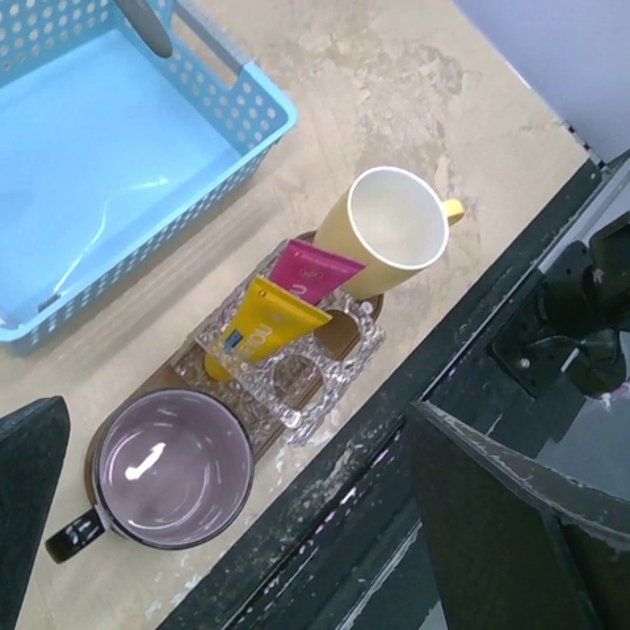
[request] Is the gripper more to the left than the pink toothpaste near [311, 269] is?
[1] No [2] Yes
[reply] [2] Yes
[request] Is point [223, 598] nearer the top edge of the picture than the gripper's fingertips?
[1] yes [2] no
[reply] [2] no
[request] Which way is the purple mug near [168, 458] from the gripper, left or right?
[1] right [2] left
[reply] [2] left
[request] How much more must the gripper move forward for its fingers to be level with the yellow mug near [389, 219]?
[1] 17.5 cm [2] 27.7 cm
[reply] [2] 27.7 cm
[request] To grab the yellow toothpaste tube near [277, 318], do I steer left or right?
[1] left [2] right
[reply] [2] right
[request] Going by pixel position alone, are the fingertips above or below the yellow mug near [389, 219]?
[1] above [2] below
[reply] [2] below
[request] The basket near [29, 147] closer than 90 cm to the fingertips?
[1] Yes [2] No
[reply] [1] Yes
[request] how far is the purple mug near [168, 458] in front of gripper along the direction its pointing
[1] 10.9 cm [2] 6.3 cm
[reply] [1] 10.9 cm
